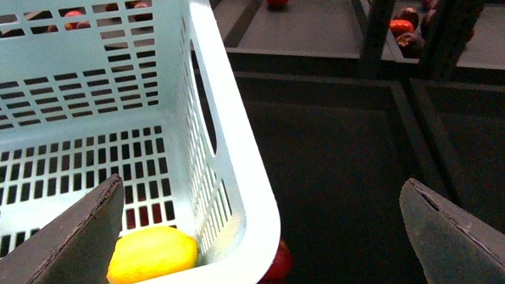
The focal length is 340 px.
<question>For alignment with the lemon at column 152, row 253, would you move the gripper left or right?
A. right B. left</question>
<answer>B</answer>
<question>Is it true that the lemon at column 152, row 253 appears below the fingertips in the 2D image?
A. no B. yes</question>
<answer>B</answer>
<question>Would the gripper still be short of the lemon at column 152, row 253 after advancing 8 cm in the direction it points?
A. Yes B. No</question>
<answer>A</answer>
